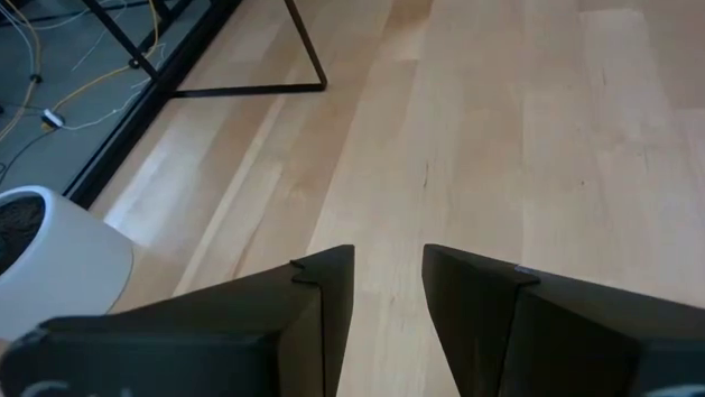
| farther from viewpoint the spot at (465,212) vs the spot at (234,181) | spot at (234,181) |
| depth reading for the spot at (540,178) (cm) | 25.3 |
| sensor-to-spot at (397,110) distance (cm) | 34.0 |
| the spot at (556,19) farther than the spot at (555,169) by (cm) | 11.3 |
